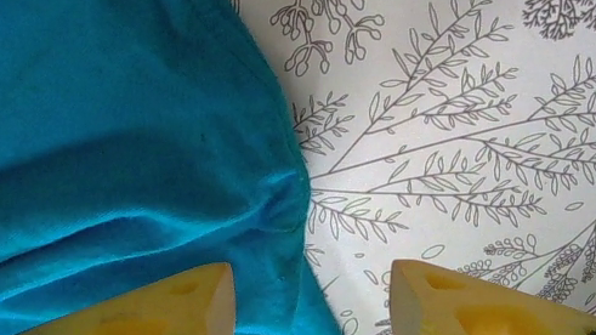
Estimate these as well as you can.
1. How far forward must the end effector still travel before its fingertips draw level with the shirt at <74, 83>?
5.5 centimetres
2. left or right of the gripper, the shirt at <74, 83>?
Left
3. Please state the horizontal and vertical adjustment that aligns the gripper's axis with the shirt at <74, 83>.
6.7 centimetres to the left / 2.1 centimetres up
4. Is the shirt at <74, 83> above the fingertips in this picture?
Yes
